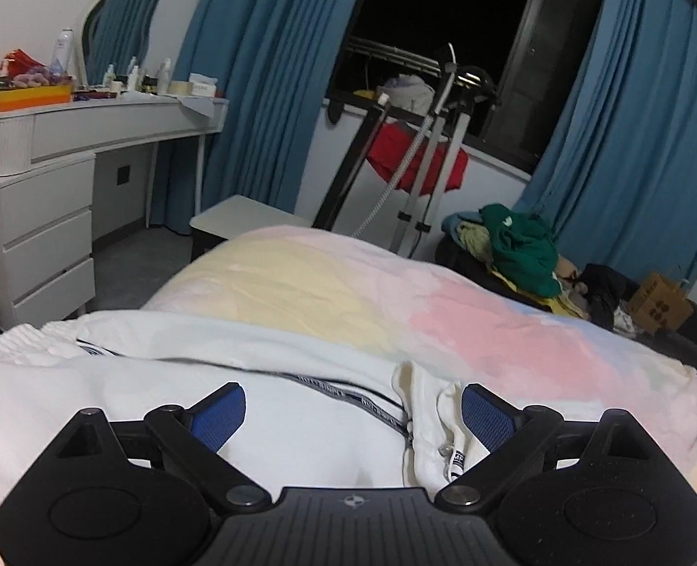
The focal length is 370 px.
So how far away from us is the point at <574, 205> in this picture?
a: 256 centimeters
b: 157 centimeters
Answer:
b
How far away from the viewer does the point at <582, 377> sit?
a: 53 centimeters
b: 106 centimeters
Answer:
a
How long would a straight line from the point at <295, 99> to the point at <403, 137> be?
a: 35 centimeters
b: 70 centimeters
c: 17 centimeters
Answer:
b
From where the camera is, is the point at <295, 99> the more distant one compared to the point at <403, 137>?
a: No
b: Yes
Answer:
b
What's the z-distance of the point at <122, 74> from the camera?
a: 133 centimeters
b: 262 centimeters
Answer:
a
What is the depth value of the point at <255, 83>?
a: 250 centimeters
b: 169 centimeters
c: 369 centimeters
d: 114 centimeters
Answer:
b
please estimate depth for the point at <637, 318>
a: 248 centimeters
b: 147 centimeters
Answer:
b
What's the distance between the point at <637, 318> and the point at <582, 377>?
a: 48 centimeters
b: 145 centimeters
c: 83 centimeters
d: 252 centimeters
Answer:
b
